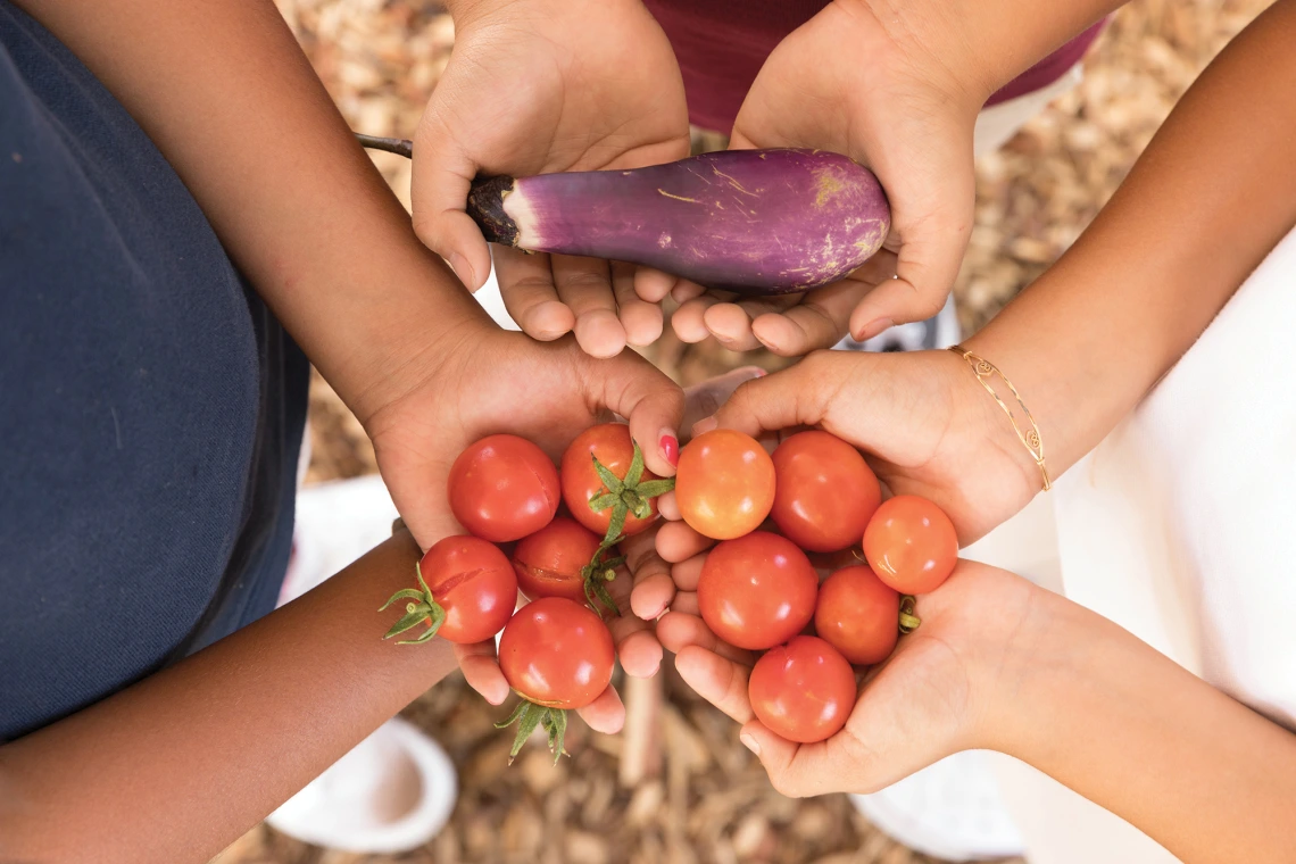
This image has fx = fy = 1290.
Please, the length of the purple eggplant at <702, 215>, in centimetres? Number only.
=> 15.4
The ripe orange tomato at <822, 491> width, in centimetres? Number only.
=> 3.9
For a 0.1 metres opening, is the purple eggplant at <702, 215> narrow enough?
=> yes
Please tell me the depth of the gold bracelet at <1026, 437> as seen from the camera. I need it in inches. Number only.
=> 18.2
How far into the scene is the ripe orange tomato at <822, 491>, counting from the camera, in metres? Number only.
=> 0.450
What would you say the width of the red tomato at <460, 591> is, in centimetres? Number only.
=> 3.6
